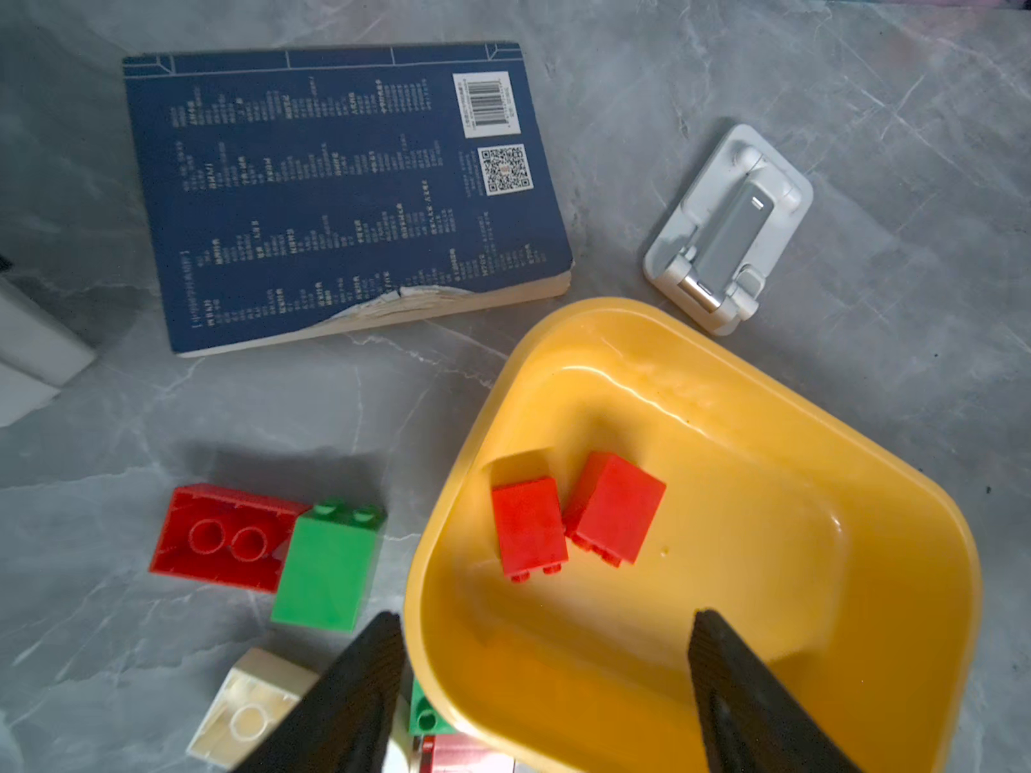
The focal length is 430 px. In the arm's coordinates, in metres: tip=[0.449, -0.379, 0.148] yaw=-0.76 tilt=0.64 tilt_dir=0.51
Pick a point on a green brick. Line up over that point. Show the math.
Green brick: at (329, 570)
Spot straight below the gripper: (499, 544)
Error right in the image ≈ -0.069 m
Error up in the image ≈ -0.005 m
Image right, in the arm's axes = (cos(yaw), sin(yaw)) = (cos(-0.76), sin(-0.76)) = (0.725, -0.689)
Image up, in the arm's axes = (-sin(yaw), cos(yaw)) = (0.689, 0.725)
Move = error right · image right + error up · image up = -0.069 · (0.725, -0.689) + (-0.005) · (0.689, 0.725) = (-0.053, 0.044) m
Goal = tip + move = (0.449, -0.379) + (-0.053, 0.044) = (0.396, -0.335) m
Length of the move = √((-0.053)² + 0.044²) = 0.069 m
Lined up before moving (within 0.02 m)? 0.069 ≥ 0.02, so no
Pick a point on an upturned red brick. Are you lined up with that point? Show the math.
Upturned red brick: at (226, 538)
Spot straight below the gripper: (499, 544)
Error right in the image ≈ -0.110 m
Error up in the image ≈ 0.007 m
Image right, in the arm's axes = (cos(yaw), sin(yaw)) = (cos(-0.76), sin(-0.76)) = (0.725, -0.689)
Image up, in the arm's axes = (-sin(yaw), cos(yaw)) = (0.689, 0.725)
Move = error right · image right + error up · image up = -0.110 · (0.725, -0.689) + 0.007 · (0.689, 0.725) = (-0.075, 0.081) m
Goal = tip + move = (0.449, -0.379) + (-0.075, 0.081) = (0.374, -0.298) m
Length of the move = √((-0.075)² + 0.081²) = 0.110 m
Lined up (within 0.02 m)? 0.110 ≥ 0.02, so no
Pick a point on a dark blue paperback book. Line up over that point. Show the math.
Dark blue paperback book: at (332, 193)
Spot straight below the gripper: (499, 544)
Error right in the image ≈ -0.081 m
Error up in the image ≈ 0.152 m
Image right, in the arm's axes = (cos(yaw), sin(yaw)) = (cos(-0.76), sin(-0.76)) = (0.725, -0.689)
Image up, in the arm's axes = (-sin(yaw), cos(yaw)) = (0.689, 0.725)
Move = error right · image right + error up · image up = -0.081 · (0.725, -0.689) + 0.152 · (0.689, 0.725) = (0.046, 0.166) m
Goal = tip + move = (0.449, -0.379) + (0.046, 0.166) = (0.495, -0.213) m
Length of the move = √(0.046² + 0.166²) = 0.172 m
Lined up before moving (within 0.02 m)? 0.172 ≥ 0.02, so no
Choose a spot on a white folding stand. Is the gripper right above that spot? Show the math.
White folding stand: at (726, 227)
Spot straight below the gripper: (499, 544)
Error right in the image ≈ 0.118 m
Error up in the image ≈ 0.151 m
Image right, in the arm's axes = (cos(yaw), sin(yaw)) = (cos(-0.76), sin(-0.76)) = (0.725, -0.689)
Image up, in the arm's axes = (-sin(yaw), cos(yaw)) = (0.689, 0.725)
Move = error right · image right + error up · image up = 0.118 · (0.725, -0.689) + 0.151 · (0.689, 0.725) = (0.190, 0.028) m
Goal = tip + move = (0.449, -0.379) + (0.190, 0.028) = (0.639, -0.351) m
Length of the move = √(0.190² + 0.028²) = 0.192 m
Lined up (within 0.02 m)? 0.192 ≥ 0.02, so no
